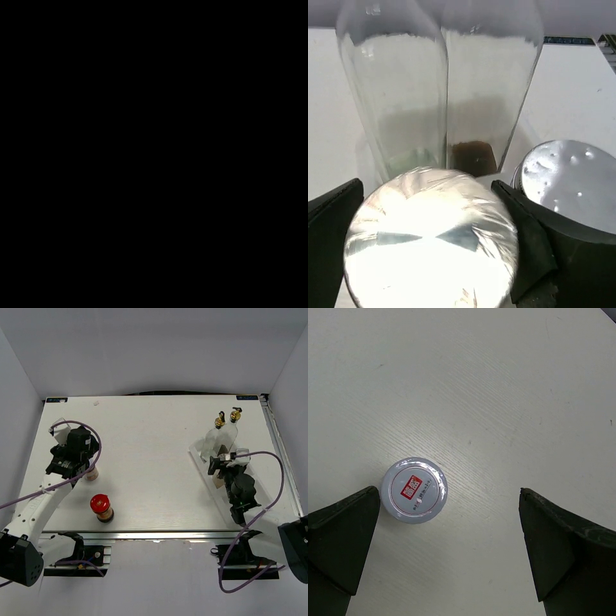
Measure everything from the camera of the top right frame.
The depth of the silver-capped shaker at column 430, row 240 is 85 mm.
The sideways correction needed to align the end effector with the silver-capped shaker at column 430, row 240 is 5 mm right.
